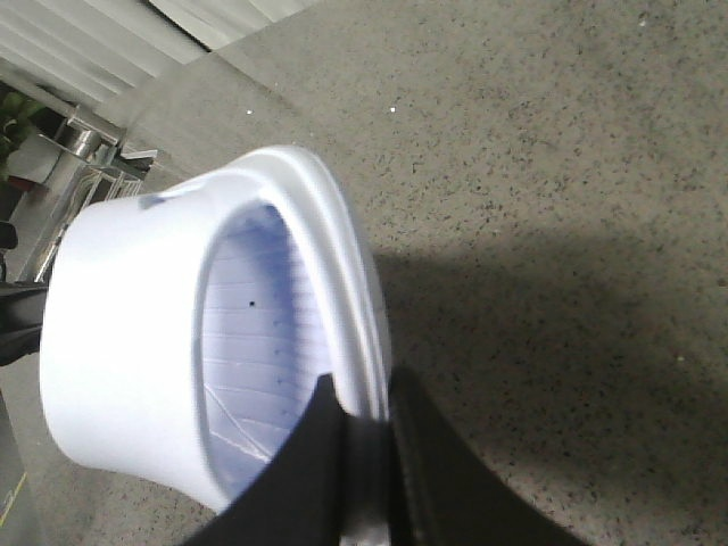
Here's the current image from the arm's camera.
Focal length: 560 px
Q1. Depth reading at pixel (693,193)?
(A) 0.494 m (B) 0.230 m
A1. (B)

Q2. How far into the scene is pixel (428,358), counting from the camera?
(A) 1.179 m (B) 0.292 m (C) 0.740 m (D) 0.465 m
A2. (B)

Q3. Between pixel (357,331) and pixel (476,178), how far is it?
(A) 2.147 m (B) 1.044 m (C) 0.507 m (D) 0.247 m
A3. (D)

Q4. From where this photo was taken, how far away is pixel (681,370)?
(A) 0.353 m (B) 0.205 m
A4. (B)

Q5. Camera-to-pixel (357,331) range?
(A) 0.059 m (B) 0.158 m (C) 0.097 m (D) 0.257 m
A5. (C)

